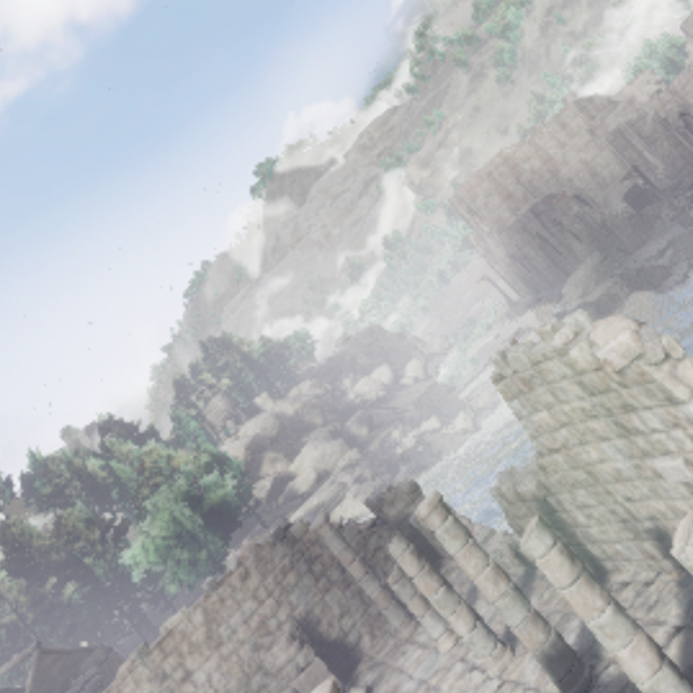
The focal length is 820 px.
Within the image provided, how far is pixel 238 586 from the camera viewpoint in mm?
27207

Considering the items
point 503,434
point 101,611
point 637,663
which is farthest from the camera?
point 101,611

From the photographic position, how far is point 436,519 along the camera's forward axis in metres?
15.5

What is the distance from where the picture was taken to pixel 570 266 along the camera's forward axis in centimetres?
7070

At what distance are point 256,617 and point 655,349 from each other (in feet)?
60.8

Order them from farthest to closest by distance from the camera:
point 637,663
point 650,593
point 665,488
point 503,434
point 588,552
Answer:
point 503,434
point 588,552
point 650,593
point 665,488
point 637,663

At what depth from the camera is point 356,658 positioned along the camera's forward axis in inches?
1084

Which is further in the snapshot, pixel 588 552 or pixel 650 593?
pixel 588 552

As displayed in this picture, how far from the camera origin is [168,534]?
65232 millimetres

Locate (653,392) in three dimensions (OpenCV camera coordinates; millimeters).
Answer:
(4447, 547, 12218)

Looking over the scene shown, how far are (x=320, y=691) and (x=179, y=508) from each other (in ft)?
177

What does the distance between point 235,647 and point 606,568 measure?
12.9 metres

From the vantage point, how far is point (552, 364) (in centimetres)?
1391

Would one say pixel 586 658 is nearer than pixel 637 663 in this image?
No

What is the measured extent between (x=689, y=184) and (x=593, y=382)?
5159 centimetres

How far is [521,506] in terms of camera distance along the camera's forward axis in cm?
1929

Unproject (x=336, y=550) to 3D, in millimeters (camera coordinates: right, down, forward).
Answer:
(-230, 5381, 25423)

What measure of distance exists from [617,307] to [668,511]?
44.1m

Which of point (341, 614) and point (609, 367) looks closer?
point (609, 367)

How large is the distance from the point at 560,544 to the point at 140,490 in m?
74.9

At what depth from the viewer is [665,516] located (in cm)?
1463

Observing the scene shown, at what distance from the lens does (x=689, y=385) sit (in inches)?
465

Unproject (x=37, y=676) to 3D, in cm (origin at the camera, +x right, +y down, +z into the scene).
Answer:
(-1667, 1691, 5088)
